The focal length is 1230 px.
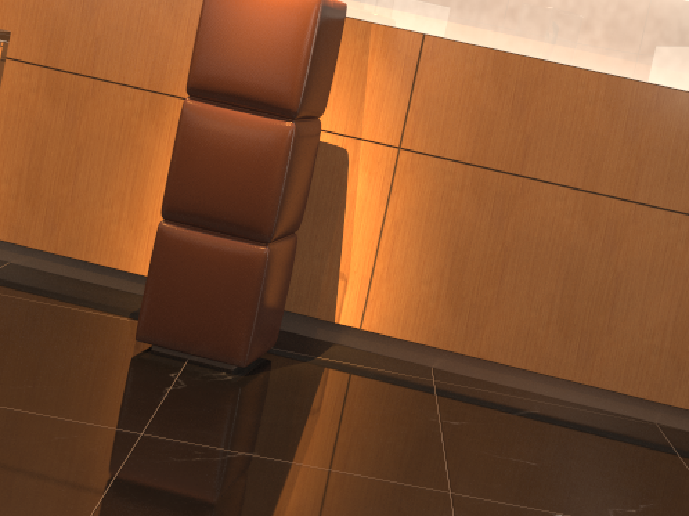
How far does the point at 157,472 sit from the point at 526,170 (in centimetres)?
228

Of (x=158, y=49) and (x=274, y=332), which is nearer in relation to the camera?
(x=274, y=332)

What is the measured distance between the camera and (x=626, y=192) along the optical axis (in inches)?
205

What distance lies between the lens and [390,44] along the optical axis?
5.35 meters

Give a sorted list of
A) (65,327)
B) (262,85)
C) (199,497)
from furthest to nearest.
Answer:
(65,327) > (262,85) > (199,497)

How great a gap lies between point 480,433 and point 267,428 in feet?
2.90

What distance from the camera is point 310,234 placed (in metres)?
5.54

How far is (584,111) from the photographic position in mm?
5205

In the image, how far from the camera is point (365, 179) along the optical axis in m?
5.45

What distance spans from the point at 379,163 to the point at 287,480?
194 cm

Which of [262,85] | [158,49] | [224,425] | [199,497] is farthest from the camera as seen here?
[158,49]

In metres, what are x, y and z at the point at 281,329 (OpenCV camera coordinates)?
(-0.28, 0.32, 5.68)

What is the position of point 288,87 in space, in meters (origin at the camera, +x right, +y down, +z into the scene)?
(-0.21, -0.64, 4.64)

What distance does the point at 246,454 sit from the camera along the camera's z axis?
402 centimetres

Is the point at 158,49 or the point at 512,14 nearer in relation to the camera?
the point at 512,14

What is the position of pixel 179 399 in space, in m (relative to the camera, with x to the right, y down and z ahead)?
(-0.57, 0.49, 4.43)

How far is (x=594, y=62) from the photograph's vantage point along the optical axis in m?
5.17

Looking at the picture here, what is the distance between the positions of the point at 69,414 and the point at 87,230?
1823 mm

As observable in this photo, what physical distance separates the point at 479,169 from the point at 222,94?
1.25 metres

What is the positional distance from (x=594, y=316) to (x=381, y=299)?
3.10 feet

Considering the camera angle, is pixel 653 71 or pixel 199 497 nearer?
pixel 199 497

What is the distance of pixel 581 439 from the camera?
4.91 m

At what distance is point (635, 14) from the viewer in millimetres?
5108
